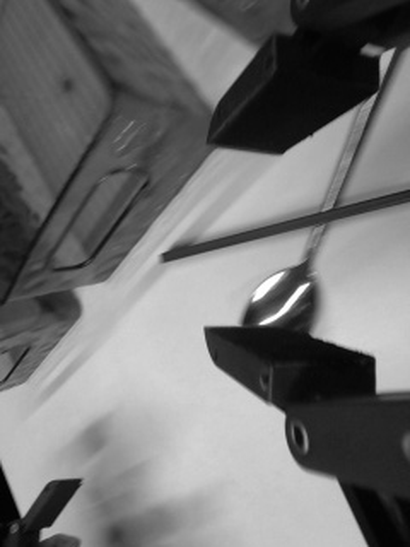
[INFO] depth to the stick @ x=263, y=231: 19.3 centimeters
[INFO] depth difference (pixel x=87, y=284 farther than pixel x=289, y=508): 5.1 centimeters
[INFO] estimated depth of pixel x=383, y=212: 16.0 centimeters
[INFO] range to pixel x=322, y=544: 20.2 centimeters
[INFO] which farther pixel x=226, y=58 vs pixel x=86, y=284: Pixel x=86, y=284
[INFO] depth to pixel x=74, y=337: 31.8 centimeters
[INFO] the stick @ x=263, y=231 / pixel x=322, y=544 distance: 17.5 centimeters
